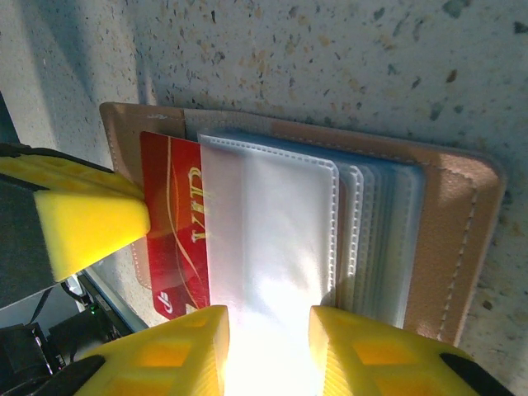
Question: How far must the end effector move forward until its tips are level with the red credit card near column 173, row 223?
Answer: 4.3 centimetres

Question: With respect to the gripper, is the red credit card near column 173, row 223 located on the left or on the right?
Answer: left

